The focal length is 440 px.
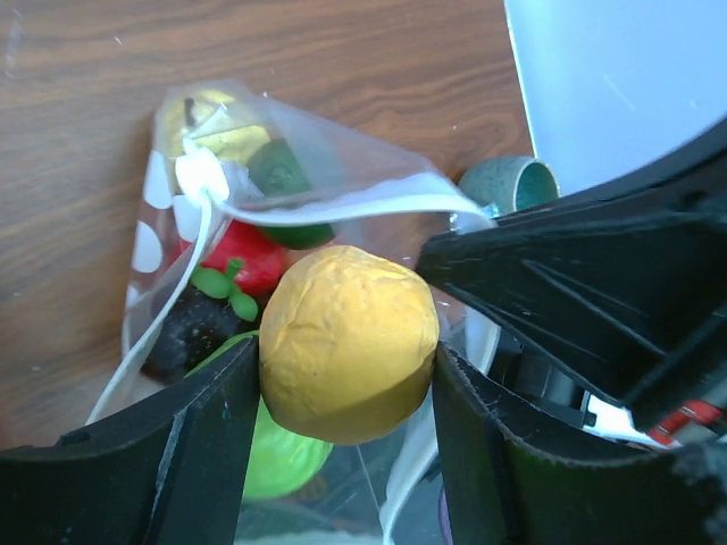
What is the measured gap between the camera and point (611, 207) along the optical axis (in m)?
0.127

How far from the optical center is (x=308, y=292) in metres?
0.124

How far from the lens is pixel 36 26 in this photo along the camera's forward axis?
0.266 metres

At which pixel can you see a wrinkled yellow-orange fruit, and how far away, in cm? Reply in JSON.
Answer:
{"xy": [349, 342], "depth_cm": 11.7}

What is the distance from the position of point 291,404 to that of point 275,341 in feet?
0.059

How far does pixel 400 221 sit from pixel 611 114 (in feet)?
1.134

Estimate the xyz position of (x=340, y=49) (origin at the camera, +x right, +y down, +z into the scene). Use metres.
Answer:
(-0.028, -0.207, 0.401)

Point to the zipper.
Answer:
(342, 207)

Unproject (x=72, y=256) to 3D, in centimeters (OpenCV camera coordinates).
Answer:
(-19.2, -1.3, 28.1)

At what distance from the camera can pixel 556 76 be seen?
1.986ft

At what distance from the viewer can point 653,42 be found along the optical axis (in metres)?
0.510

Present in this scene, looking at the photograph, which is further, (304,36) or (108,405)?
(304,36)

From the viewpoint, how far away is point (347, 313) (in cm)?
11.9

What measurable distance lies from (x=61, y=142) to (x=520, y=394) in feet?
1.383

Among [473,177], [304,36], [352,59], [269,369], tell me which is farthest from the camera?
[473,177]

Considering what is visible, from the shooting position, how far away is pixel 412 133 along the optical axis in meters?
0.461

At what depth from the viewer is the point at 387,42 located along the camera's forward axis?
435 millimetres

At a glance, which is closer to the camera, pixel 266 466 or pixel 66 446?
pixel 66 446

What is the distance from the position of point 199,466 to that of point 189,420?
0.011m
